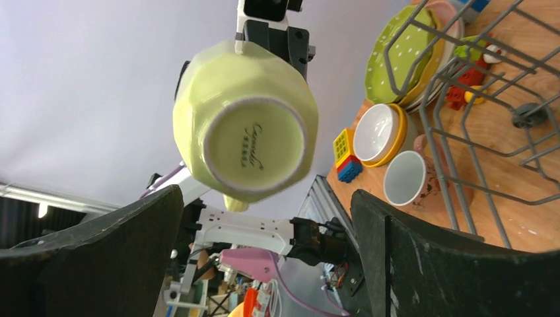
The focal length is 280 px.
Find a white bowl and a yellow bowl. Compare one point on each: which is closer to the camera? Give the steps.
White bowl: pixel (376, 131), depth ≈ 52.5 cm
Yellow bowl: pixel (401, 135), depth ≈ 47.4 cm
Compare the depths: 47.4 < 52.5
Closer to the camera: yellow bowl
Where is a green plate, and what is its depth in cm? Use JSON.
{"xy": [409, 46], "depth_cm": 52.9}
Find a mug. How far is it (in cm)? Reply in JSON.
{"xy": [411, 181], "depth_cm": 41.0}
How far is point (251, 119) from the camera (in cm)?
12.2
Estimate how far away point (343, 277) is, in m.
0.621
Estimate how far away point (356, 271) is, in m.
0.586
